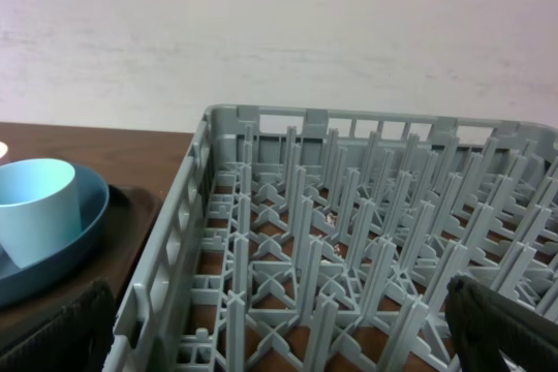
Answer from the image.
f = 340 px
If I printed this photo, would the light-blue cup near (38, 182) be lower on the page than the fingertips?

No.

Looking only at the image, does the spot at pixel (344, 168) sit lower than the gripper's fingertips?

No.

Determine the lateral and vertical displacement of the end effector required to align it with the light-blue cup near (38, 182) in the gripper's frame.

Left 21.8 cm and down 5.5 cm.

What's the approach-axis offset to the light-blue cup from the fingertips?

Approx. 20.7 cm.

